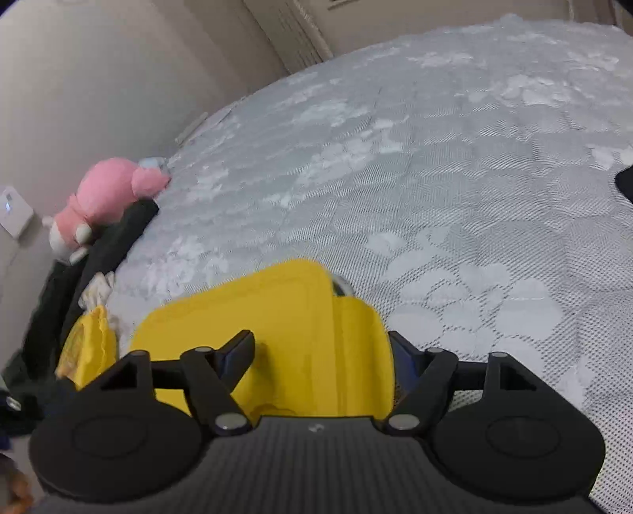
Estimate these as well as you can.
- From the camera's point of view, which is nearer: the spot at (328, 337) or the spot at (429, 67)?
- The spot at (328, 337) is in front.
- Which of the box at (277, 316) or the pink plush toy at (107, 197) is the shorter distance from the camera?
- The box is in front.
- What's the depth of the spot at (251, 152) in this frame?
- Close to 56.4 centimetres.
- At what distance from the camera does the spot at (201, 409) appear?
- Close to 6.0 centimetres.
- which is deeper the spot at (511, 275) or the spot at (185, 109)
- I'd go with the spot at (185, 109).
